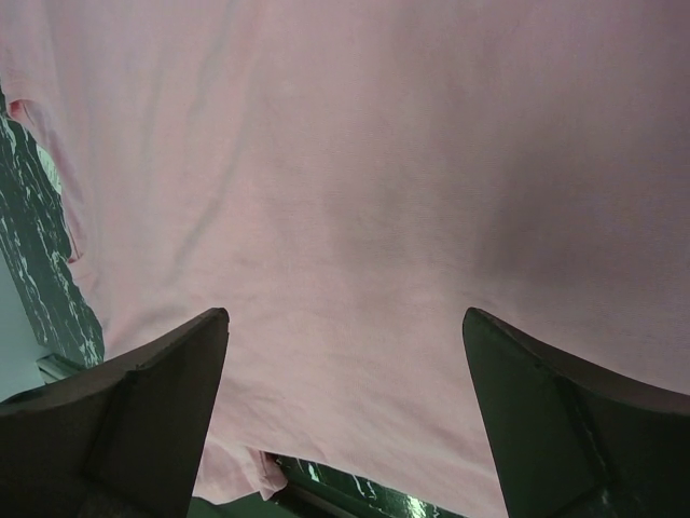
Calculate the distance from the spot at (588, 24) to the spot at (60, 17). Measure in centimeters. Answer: 35
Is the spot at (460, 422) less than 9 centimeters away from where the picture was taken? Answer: no
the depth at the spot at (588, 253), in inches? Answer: 5
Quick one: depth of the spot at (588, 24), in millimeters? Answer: 117
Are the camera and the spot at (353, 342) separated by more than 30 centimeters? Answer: no
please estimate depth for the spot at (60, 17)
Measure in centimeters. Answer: 30
